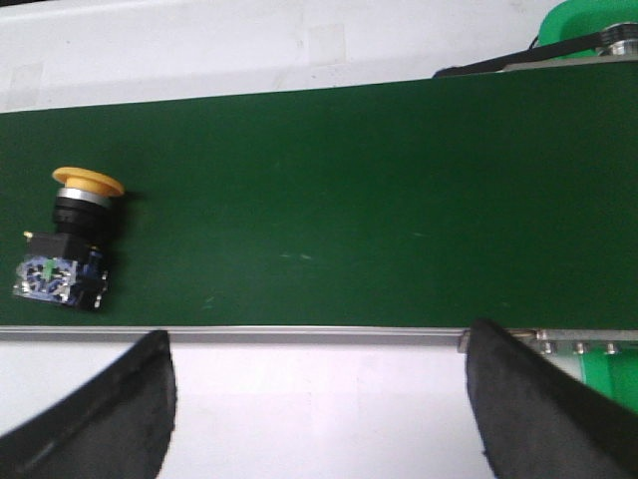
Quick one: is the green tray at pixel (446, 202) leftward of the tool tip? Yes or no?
No

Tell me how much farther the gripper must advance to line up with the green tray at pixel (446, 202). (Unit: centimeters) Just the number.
16.0

